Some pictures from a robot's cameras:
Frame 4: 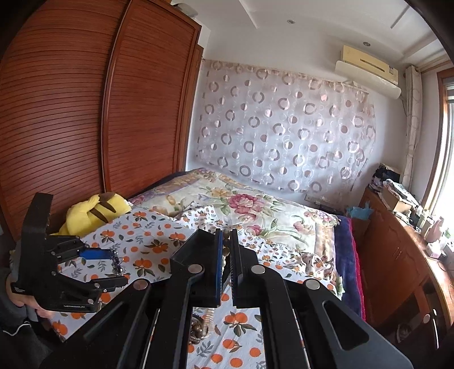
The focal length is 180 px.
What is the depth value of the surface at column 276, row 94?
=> 1.79 m
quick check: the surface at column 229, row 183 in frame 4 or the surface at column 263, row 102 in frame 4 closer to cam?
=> the surface at column 229, row 183 in frame 4
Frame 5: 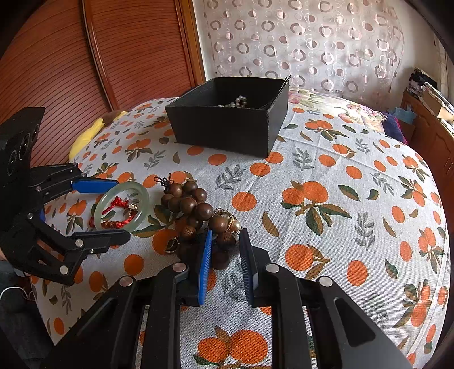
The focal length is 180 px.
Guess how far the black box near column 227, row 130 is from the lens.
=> 0.18 m
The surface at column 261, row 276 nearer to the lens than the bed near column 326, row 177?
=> yes
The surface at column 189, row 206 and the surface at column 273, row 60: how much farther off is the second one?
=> 1.37 m
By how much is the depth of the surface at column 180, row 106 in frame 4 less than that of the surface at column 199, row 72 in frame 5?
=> 0.61 m
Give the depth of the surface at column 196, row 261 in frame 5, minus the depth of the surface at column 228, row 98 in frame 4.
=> -1.95 m
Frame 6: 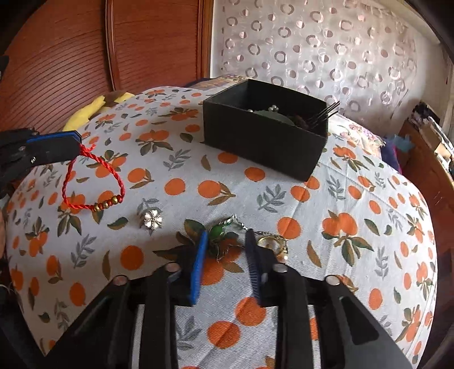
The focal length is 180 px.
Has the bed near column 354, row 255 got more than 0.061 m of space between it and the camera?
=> yes
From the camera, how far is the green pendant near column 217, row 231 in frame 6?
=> 0.13 m
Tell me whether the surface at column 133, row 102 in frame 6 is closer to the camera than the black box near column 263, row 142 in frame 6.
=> no
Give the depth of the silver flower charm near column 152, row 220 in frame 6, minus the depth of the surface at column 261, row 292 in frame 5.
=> 0.06 m
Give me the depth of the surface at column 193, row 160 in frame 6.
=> 0.19 m
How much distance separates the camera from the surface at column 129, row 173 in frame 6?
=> 0.17 m
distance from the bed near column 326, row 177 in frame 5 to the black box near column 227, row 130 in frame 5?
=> 0.11 m
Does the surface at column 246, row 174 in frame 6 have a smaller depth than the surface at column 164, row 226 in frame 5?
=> no
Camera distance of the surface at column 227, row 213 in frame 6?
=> 0.15 m
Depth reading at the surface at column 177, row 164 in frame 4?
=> 1.53 m
